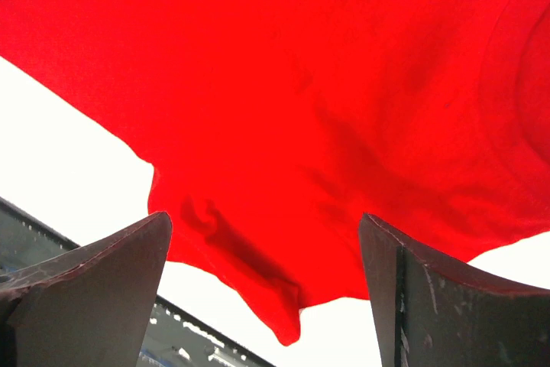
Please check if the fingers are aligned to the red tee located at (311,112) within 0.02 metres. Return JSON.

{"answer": false}

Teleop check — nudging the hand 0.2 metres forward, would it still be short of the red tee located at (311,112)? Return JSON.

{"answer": false}

